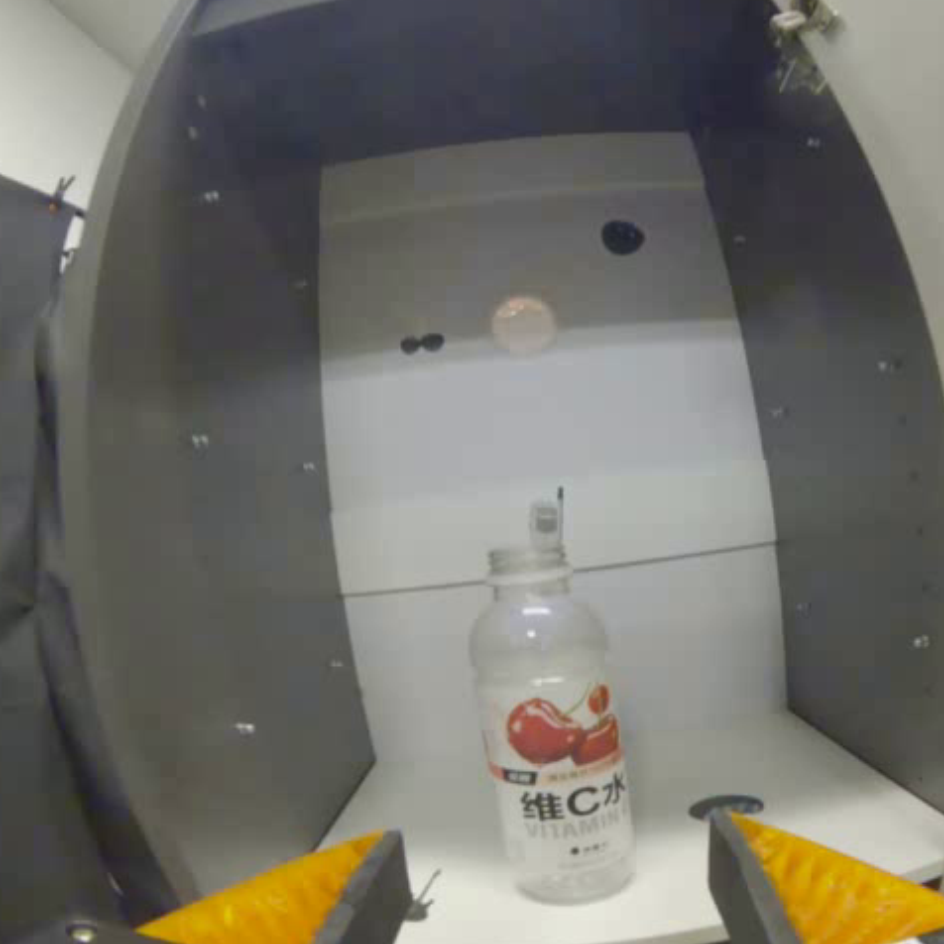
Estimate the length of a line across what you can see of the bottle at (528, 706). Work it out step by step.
Actual size ≈ 6.1 cm
Edge pixels: (481, 715), (612, 693)
Apparent size = sqrt((612 - 481)^2 + (715 - 693)^2) = 133 px
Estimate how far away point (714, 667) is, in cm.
51.8
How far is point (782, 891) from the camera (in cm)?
9.6
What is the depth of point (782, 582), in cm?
51.5
